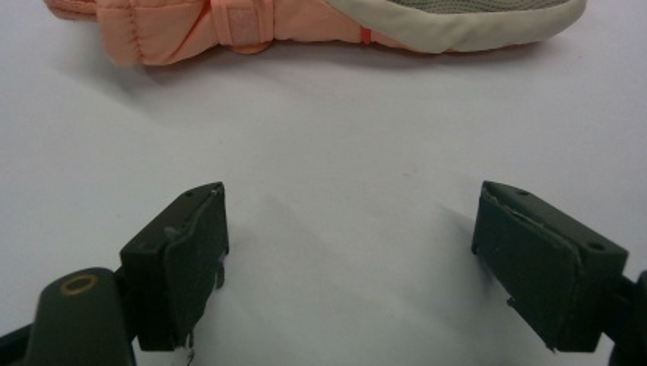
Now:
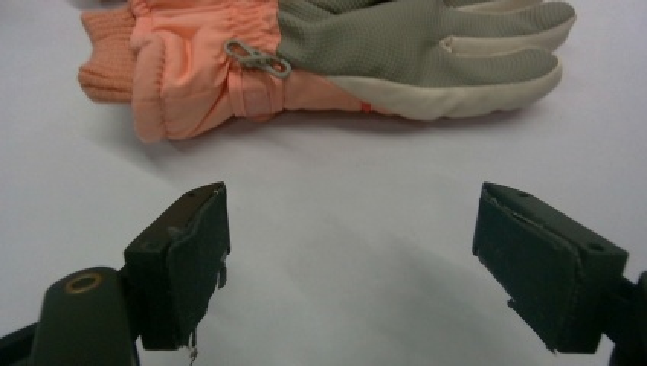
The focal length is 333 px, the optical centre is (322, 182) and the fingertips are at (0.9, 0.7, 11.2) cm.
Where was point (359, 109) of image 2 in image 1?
[359, 39]
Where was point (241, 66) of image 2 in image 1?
out of view
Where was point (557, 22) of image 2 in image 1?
out of view
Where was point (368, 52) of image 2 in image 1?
out of view
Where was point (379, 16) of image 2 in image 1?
out of view
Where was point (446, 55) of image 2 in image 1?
out of view
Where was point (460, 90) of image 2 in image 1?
[471, 16]
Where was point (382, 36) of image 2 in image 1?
out of view
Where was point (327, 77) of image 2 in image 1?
out of view
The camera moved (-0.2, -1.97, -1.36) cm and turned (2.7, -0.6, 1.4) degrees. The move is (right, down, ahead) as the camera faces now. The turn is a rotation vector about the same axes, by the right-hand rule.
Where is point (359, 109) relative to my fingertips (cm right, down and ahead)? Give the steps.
Match in image 1: (359, 39)
Lens distortion: small
With the camera's turn undone = (359, 39) rotated by (-2.7, 0.6, -1.4) degrees = (359, 56)
Parallax in y = 56 - 109 = -53 px
Pixels from centre = 56 - 182 = -126 px
Depth = (focal length * move down - pixels from centre * move ahead) / parallax = (333 * (-1.97) - (-126) * (-1.36)) / (-53) = (-656.01 - 171.36) / (-53) = -827.37 / (-53) = 15.6 cm
Right of the camera = (x - centre x) * depth / focal length = (359 - 322) * 15.6 / 333 = 1.7 cm
Down from the camera = (y - centre y) * depth / focal length = (109 - 182) * 15.6 / 333 = -3.4 cm
Offset = (right, down, depth) - fingertips = (1.7, -3.4, 15.6) - (0.9, 0.7, 11.2) = (0.8, -4.1, 4.4) cm
Would the fingertips close on that exact spot? no
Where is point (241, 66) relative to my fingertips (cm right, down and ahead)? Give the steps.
Match in image 1: out of view, so can't triangulate
Depth ~ 13.5 cm
Right of the camera = (x - centre x) * depth / focal length = (241 - 322) * 13.5 / 333 = -3.3 cm
Down from the camera = (y - centre y) * depth / focal length = (66 - 182) * 13.5 / 333 = -4.7 cm
Offset = (right, down, depth) - fingertips = (-3.3, -4.7, 13.5) - (0.9, 0.7, 11.2) = (-4.2, -5.4, 2.3) cm
Would the fingertips close on that exact spot? no
